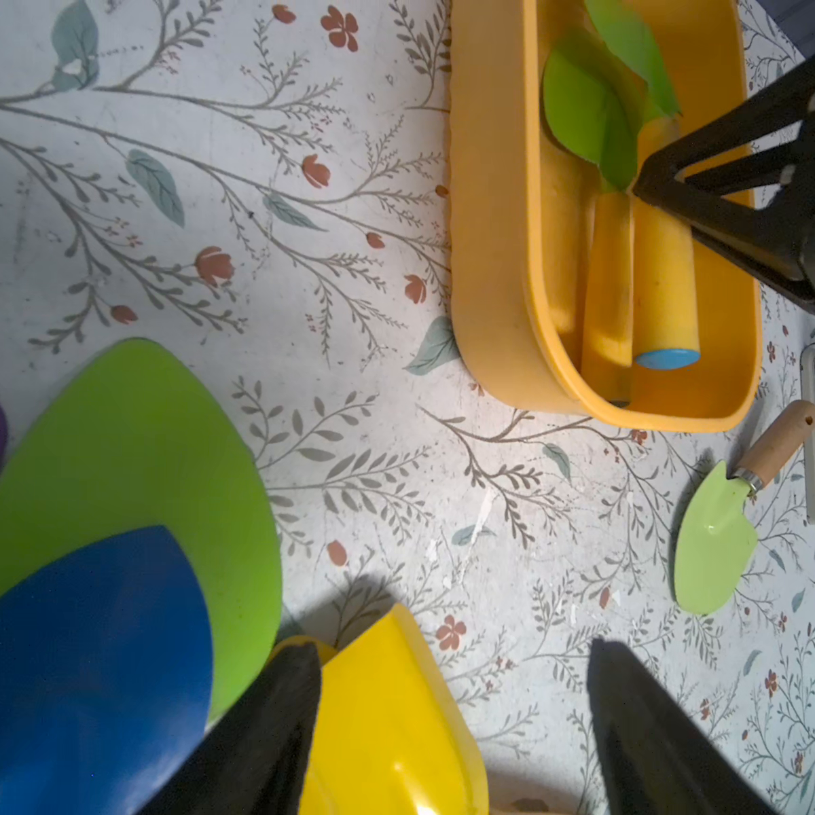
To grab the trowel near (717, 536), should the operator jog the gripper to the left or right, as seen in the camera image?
Right.

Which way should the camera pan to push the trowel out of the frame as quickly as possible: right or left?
Left.

